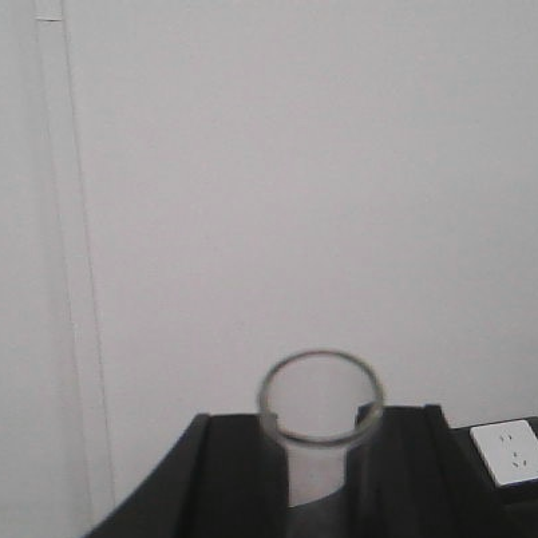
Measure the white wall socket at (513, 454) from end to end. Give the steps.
Physical size ≈ 8.2 cm
Endpoints: (498, 423), (527, 481)
Apparent size = √((527 - 498)² + (481 - 423)²) = 65 px
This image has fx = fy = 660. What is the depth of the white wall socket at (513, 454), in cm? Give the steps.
Distance = focal length · physical size / apparent size = 660 · 8.2 / 65 = 83.3 cm
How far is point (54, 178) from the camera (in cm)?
67.3
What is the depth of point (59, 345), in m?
0.707
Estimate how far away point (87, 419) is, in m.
0.729
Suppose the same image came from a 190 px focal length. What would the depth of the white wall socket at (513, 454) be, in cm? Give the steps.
Distance = focal length · physical size / apparent size = 190 · 8.2 / 65 = 24.0 cm
